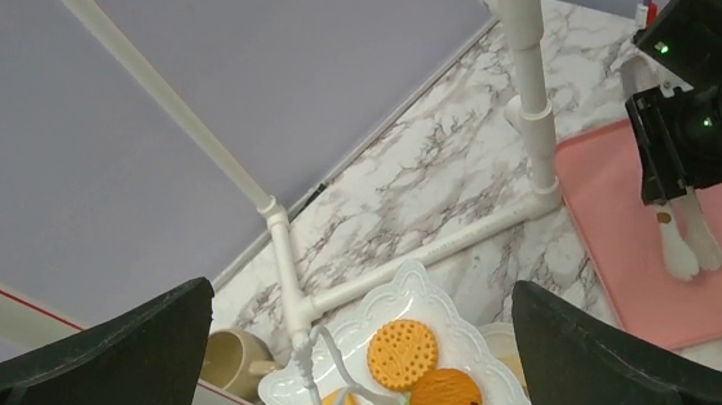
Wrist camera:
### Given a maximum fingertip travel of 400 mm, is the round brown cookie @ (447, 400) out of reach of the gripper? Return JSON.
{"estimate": false}

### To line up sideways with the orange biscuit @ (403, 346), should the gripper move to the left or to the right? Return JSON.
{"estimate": "right"}

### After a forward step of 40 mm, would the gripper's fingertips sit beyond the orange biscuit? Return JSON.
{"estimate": false}

